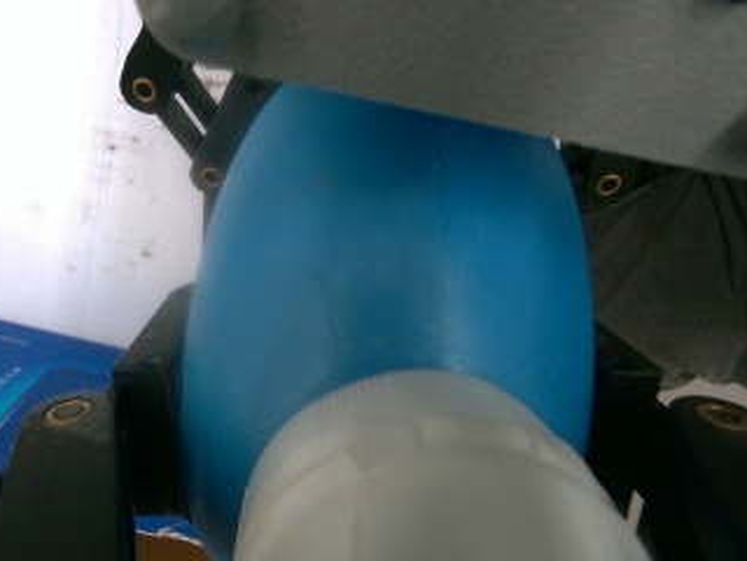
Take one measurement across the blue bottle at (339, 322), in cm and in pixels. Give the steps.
Real size ≈ 6.1 cm
Endpoints: (190, 322), (591, 322)
Size in the image = 591 - 190 = 401 px
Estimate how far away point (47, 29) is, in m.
0.32
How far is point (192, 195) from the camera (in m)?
0.35
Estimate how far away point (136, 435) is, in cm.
7.9
